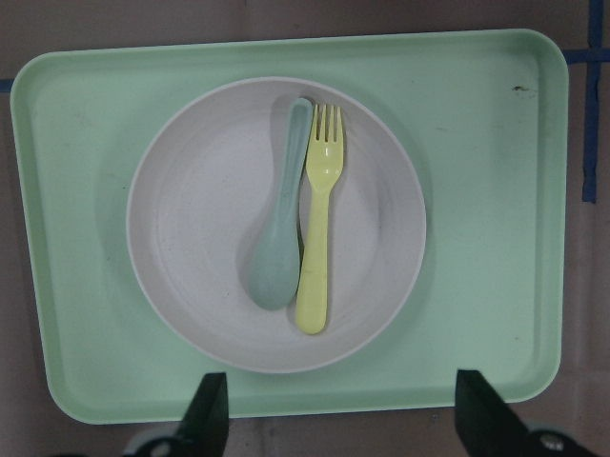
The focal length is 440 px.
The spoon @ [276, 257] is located 16 centimetres from the end effector's fingertips.
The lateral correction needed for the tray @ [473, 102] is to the right.
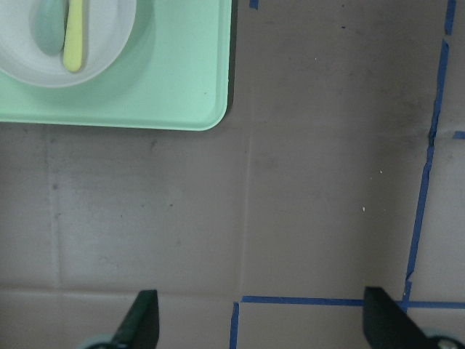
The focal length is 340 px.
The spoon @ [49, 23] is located 39 centimetres from the end effector's fingertips.
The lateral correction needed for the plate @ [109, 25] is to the left.
